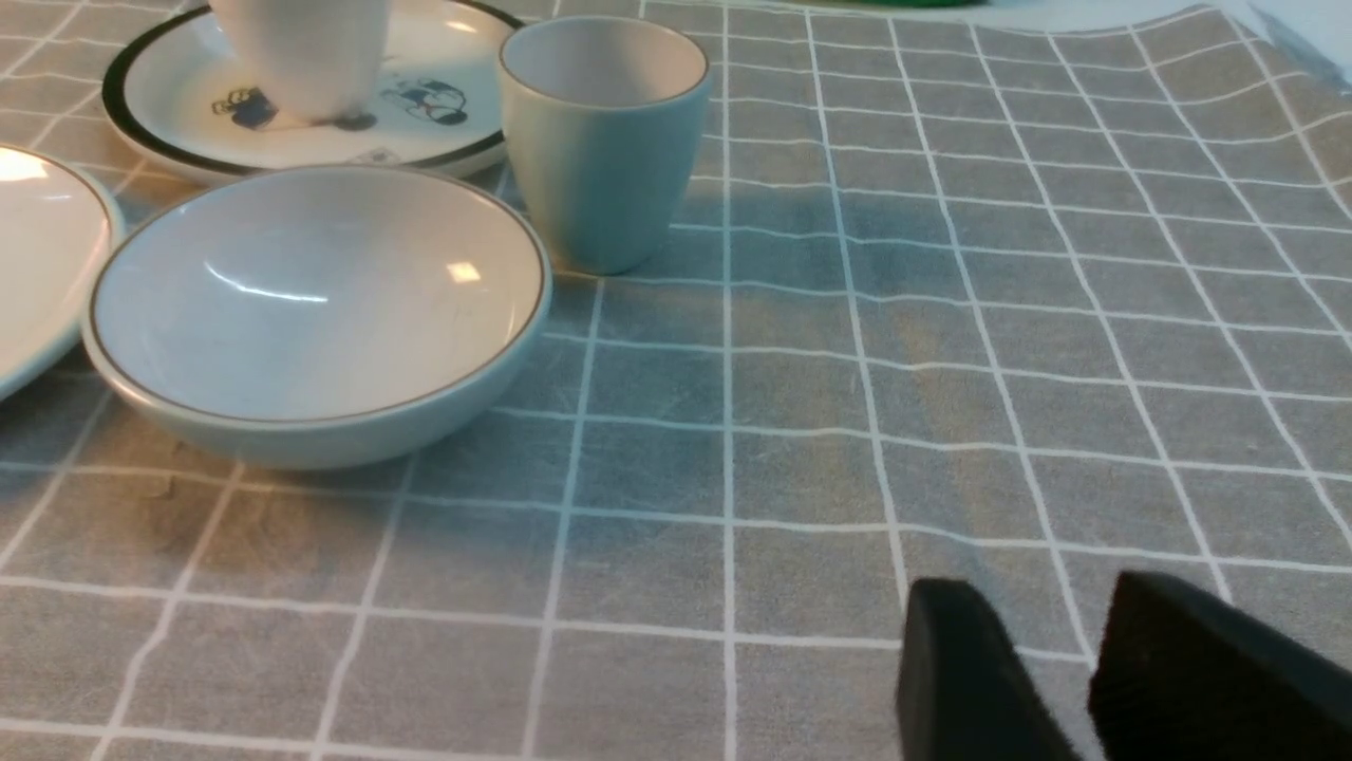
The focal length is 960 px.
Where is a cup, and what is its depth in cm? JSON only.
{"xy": [603, 77], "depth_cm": 36.1}
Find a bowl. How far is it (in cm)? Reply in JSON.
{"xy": [317, 313], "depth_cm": 32.9}
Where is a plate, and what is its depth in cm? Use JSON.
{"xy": [194, 117], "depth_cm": 41.7}
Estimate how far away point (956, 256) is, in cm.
40.0
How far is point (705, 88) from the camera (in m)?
0.324
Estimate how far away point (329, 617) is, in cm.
25.3
